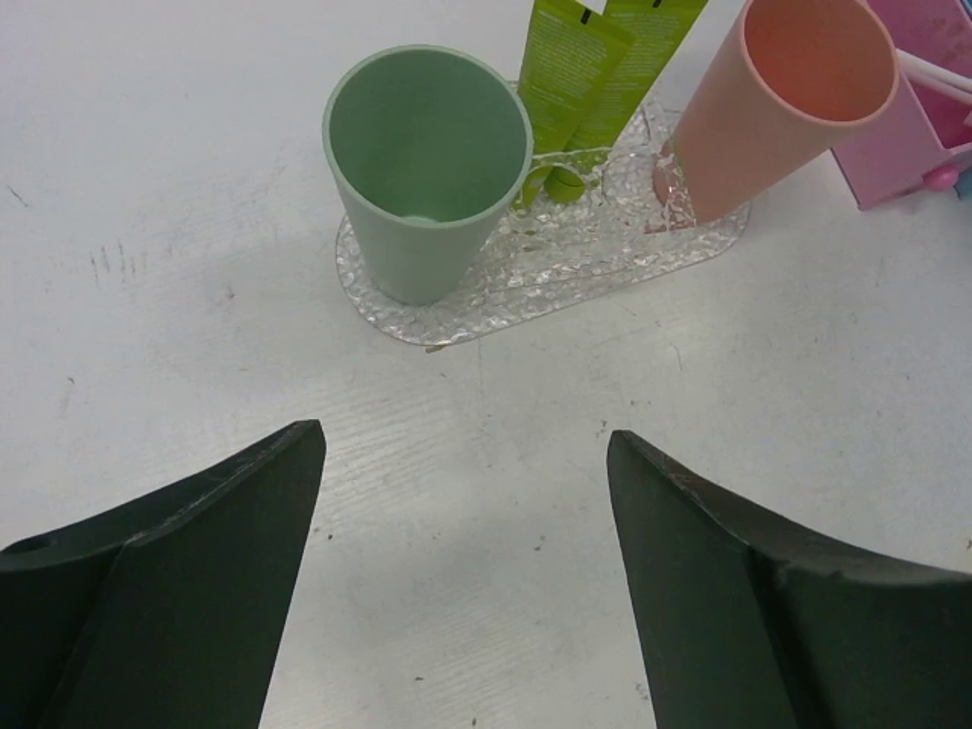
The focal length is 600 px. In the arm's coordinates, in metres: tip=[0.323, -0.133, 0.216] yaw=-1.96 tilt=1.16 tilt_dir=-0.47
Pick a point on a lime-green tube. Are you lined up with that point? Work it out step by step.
Lime-green tube: pixel (574, 49)
Going straight down, the gripper lands at: (418, 491)
Error right in the picture ≈ 0.054 m
Error up in the picture ≈ 0.183 m
Picture right, in the arm's axes = (cos(yaw), sin(yaw)) = (cos(-1.96), sin(-1.96)) = (-0.379, -0.925)
Picture up, in the arm's axes = (-sin(yaw), cos(yaw)) = (0.925, -0.379)
Move = error right × picture right + error up × picture up = 0.054 × (-0.379, -0.925) + 0.183 × (0.925, -0.379) = (0.149, -0.119) m
Target = tip + move = (0.323, -0.133) + (0.149, -0.119) = (0.472, -0.252) m
Length of the move = √(0.149² + (-0.119)²) = 0.191 m
Lined up (within 0.02 m)? 0.191 ≥ 0.02, so no
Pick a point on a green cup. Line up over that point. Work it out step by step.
Green cup: pixel (427, 128)
Going straight down, the gripper lands at: (418, 491)
Error right in the picture ≈ -0.007 m
Error up in the picture ≈ 0.172 m
Picture right, in the arm's axes = (cos(yaw), sin(yaw)) = (cos(-1.96), sin(-1.96)) = (-0.379, -0.925)
Picture up, in the arm's axes = (-sin(yaw), cos(yaw)) = (0.925, -0.379)
Move = error right × picture right + error up × picture up = -0.007 × (-0.379, -0.925) + 0.172 × (0.925, -0.379) = (0.162, -0.059) m
Target = tip + move = (0.323, -0.133) + (0.162, -0.059) = (0.485, -0.192) m
Length of the move = √(0.162² + (-0.059)²) = 0.172 m
Already lined up (within 0.02 m)? 0.172 ≥ 0.02, so no
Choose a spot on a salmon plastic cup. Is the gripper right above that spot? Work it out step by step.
Salmon plastic cup: pixel (801, 75)
Going straight down, the gripper lands at: (418, 491)
Error right in the picture ≈ 0.207 m
Error up in the picture ≈ 0.234 m
Picture right, in the arm's axes = (cos(yaw), sin(yaw)) = (cos(-1.96), sin(-1.96)) = (-0.379, -0.925)
Picture up, in the arm's axes = (-sin(yaw), cos(yaw)) = (0.925, -0.379)
Move = error right × picture right + error up × picture up = 0.207 × (-0.379, -0.925) + 0.234 × (0.925, -0.379) = (0.138, -0.280) m
Target = tip + move = (0.323, -0.133) + (0.138, -0.280) = (0.461, -0.413) m
Length of the move = √(0.138² + (-0.280)²) = 0.312 m
Lined up (within 0.02 m)? 0.312 ≥ 0.02, so no
